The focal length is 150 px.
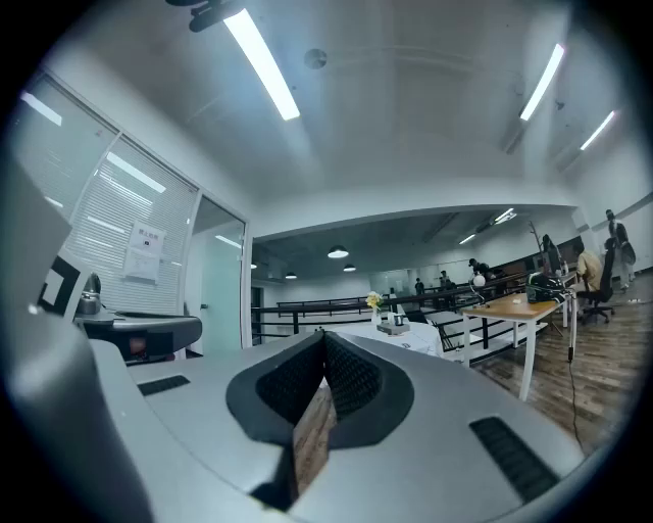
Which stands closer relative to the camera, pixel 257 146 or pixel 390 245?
pixel 257 146

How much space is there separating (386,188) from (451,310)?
6.301 feet

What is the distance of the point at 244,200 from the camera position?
225.8 centimetres

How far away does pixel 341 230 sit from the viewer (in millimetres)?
4765

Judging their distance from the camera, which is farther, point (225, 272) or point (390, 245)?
point (390, 245)

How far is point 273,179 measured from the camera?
268.5 cm

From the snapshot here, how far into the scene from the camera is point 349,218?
212.8 cm

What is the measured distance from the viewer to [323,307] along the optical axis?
1.982 meters

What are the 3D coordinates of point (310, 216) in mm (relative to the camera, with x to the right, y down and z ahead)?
(-256, -647, 2284)

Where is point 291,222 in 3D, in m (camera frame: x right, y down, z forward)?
(-0.565, -0.570, 2.338)

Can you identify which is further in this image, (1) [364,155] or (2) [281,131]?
(1) [364,155]

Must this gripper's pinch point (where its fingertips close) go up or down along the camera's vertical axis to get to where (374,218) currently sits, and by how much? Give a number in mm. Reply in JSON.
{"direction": "up", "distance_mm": 636}

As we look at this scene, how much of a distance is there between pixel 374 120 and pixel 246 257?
116.30 inches

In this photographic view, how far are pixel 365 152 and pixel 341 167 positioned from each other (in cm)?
52.0

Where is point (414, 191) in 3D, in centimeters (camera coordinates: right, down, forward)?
(128.3, -98.9, 199.4)

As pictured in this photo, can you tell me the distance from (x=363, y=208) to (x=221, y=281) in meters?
2.343

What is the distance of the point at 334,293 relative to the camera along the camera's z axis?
236.87 inches

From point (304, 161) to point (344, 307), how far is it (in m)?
2.531

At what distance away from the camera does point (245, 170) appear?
7.603ft

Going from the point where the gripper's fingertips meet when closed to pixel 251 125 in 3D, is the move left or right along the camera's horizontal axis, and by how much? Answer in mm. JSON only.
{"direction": "left", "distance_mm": 1106}

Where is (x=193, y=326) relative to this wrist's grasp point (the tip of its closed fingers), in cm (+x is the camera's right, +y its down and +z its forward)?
(-14.1, 2.1, 2.3)

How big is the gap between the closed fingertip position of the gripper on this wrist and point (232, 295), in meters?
2.380

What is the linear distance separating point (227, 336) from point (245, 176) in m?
2.596

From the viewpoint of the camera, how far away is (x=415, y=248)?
18.107 ft

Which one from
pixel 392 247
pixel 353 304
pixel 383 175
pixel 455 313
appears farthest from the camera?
pixel 392 247

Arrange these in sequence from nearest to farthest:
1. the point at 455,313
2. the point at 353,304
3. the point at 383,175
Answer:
the point at 353,304
the point at 383,175
the point at 455,313

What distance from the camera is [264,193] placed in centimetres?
263.7
